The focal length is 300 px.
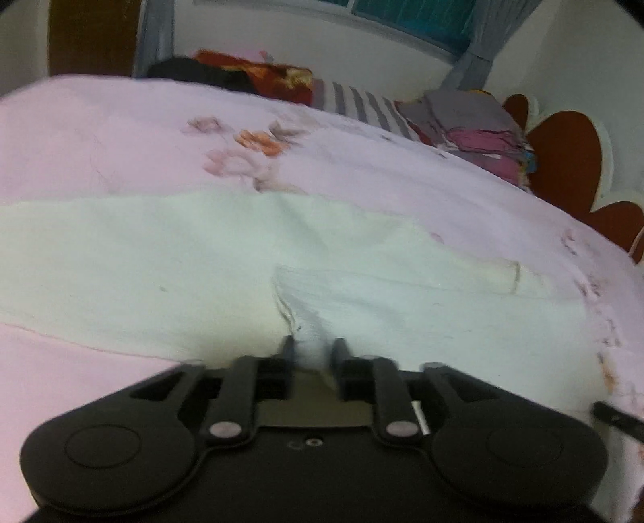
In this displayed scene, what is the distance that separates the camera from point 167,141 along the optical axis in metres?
0.24

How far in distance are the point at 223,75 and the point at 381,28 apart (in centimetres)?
111.1

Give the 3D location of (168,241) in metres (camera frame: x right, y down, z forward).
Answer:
(-0.097, -0.020, 0.182)

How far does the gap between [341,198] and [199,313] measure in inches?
6.26

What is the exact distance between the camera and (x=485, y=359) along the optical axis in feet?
0.63

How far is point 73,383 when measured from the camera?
0.359 feet

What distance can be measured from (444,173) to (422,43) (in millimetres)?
1613

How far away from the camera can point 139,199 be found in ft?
0.64

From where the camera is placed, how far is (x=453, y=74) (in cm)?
140.6

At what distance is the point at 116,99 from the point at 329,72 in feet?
5.11

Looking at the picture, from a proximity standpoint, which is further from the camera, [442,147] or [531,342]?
[442,147]

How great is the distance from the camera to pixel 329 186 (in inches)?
10.40

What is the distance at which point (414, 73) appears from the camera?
145.5 cm

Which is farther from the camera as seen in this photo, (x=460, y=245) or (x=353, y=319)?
(x=460, y=245)

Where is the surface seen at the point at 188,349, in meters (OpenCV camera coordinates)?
(-0.066, 0.041, 0.144)

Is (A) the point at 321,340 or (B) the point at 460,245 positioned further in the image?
(B) the point at 460,245

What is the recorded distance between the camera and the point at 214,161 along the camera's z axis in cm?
24.1
